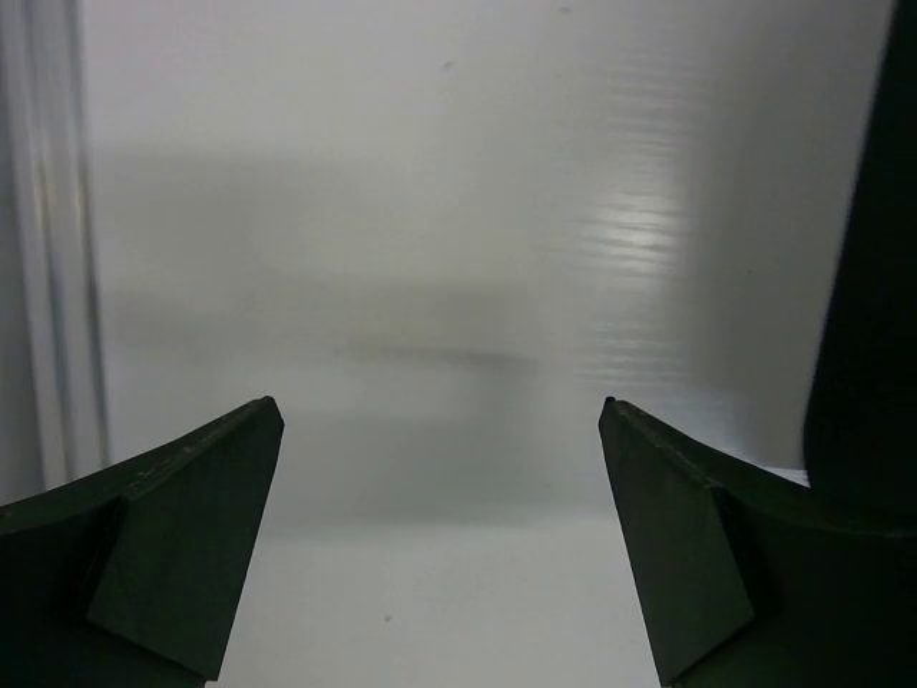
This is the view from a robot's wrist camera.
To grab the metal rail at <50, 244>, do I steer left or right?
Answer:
left
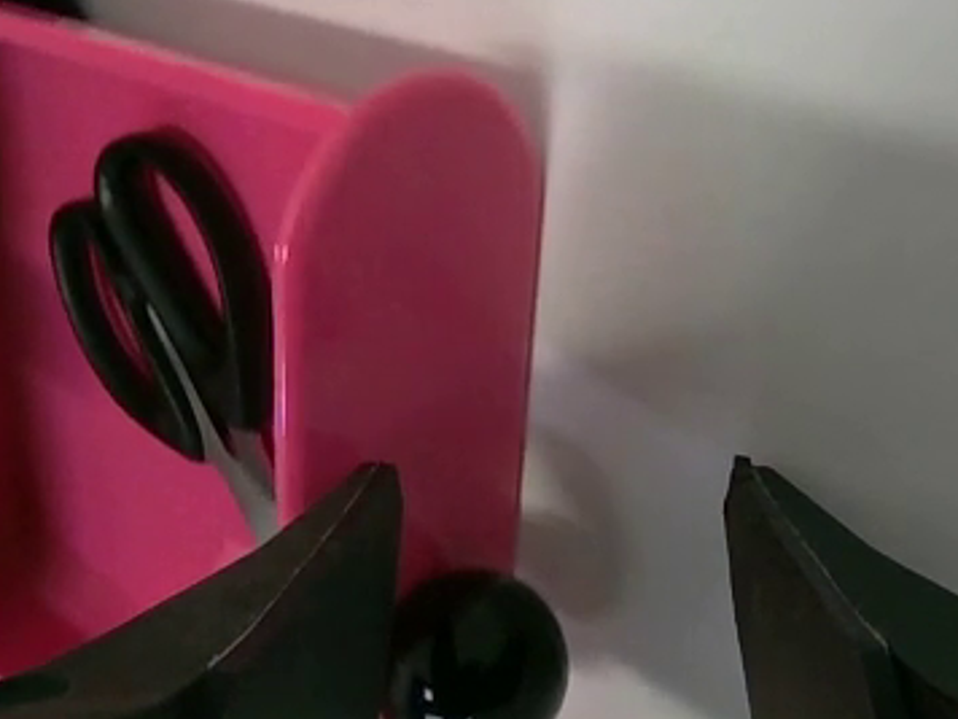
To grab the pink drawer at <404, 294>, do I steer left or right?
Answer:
left
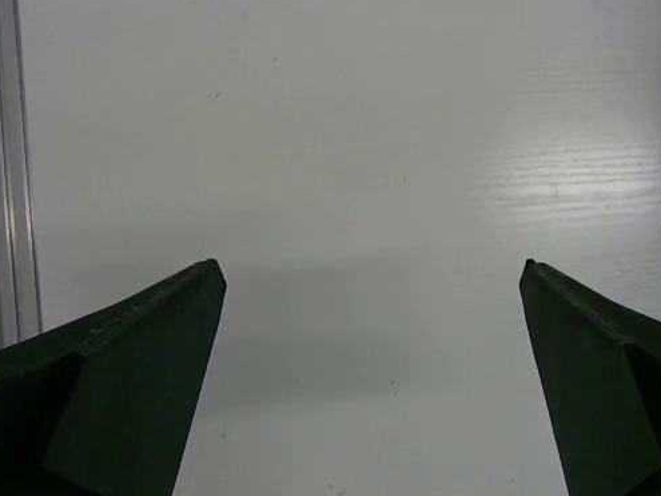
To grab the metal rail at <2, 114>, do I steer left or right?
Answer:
left
